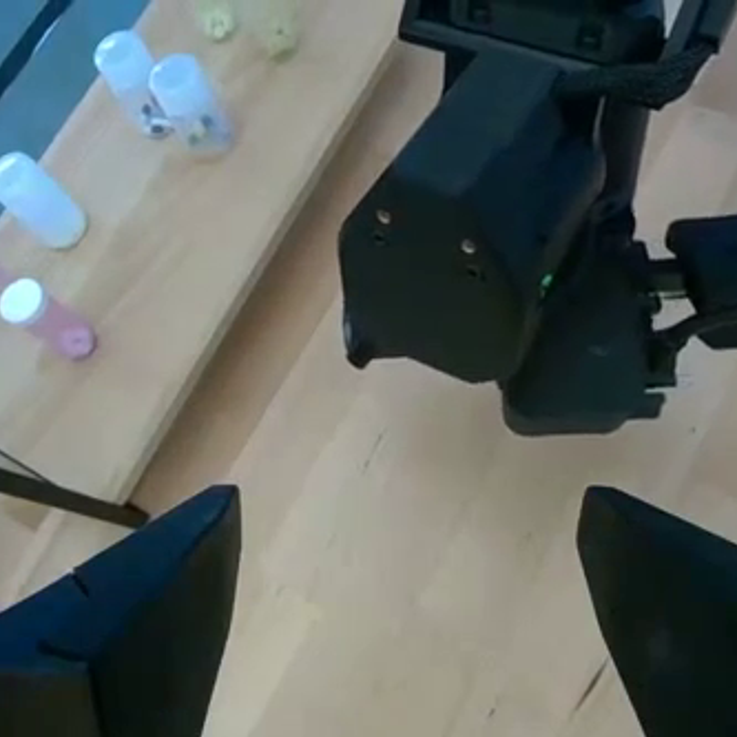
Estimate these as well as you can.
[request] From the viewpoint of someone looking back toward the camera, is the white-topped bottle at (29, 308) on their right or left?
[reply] Right.
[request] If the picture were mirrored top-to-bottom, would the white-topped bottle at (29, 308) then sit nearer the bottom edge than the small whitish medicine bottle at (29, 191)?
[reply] No.
